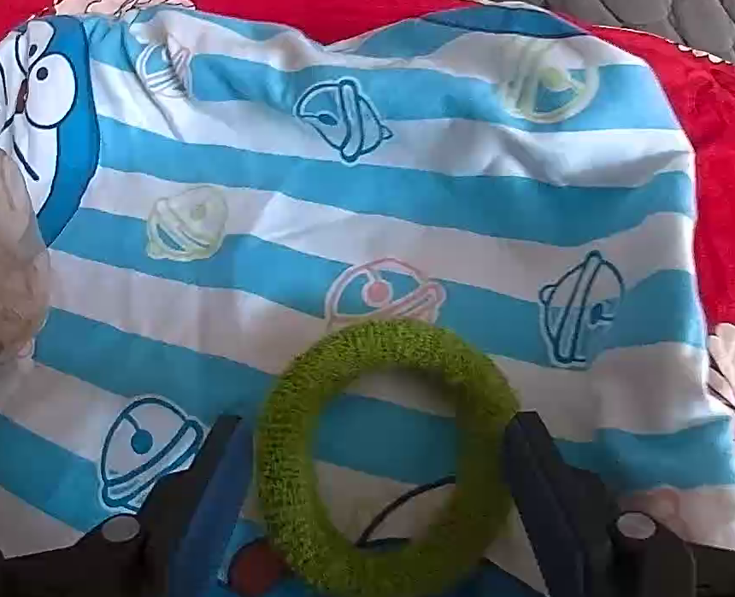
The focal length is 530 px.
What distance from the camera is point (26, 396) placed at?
0.492ft

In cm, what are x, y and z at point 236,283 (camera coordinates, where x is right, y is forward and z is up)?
(-4.4, 17.3, 0.5)

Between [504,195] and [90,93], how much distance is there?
18.4 cm

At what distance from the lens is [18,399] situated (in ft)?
0.490

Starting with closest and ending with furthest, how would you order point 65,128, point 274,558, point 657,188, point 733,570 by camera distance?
point 733,570 → point 274,558 → point 657,188 → point 65,128

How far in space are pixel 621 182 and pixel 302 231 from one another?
0.366 feet

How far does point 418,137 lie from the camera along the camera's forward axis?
0.177 meters

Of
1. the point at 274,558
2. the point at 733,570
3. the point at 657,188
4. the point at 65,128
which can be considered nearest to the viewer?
the point at 733,570

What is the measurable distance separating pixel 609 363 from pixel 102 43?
23.5cm

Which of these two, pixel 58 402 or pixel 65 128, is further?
pixel 65 128

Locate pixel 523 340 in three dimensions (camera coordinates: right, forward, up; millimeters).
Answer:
(49, 160, -13)

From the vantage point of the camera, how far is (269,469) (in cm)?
12.7

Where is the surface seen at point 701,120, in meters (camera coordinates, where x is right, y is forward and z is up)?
(0.174, 0.224, 0.092)

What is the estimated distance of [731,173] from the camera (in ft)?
0.672

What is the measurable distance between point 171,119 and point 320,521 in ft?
0.553

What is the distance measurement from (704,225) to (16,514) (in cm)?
28.1

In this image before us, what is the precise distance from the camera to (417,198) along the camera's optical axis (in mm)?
187

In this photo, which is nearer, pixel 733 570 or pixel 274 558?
pixel 733 570

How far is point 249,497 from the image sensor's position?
0.439 feet

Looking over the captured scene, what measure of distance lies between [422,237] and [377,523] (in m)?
0.097

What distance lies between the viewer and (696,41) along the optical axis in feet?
1.094

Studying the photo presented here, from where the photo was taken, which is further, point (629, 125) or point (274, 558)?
point (629, 125)

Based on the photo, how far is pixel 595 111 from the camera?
15.2cm
